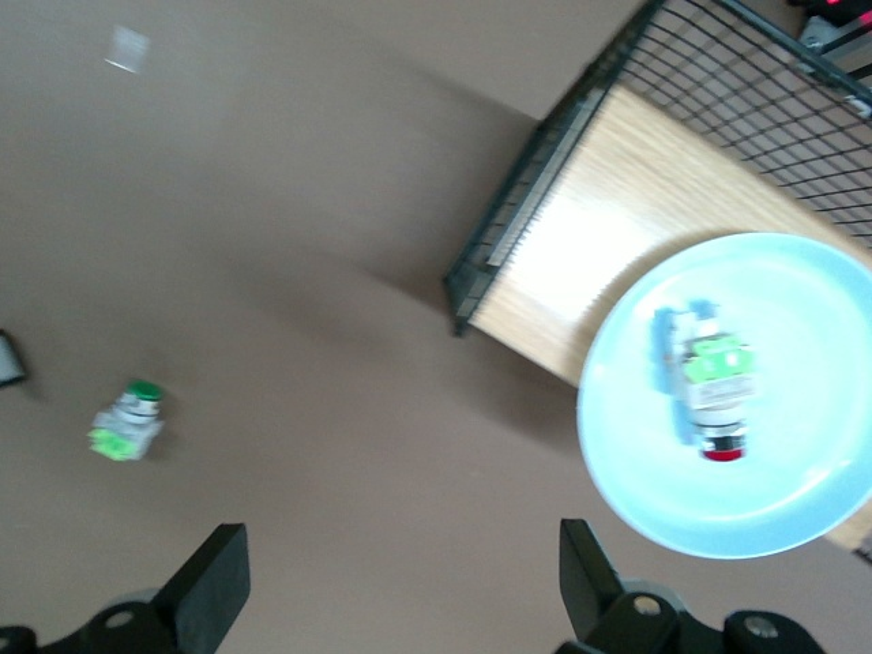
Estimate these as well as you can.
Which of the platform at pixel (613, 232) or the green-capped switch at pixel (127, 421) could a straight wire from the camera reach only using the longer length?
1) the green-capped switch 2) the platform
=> 1) the green-capped switch
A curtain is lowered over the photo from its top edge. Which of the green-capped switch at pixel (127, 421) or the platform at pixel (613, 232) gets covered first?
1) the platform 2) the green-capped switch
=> 1) the platform
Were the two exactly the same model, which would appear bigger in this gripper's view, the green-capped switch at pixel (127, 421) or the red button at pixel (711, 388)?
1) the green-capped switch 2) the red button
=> 2) the red button
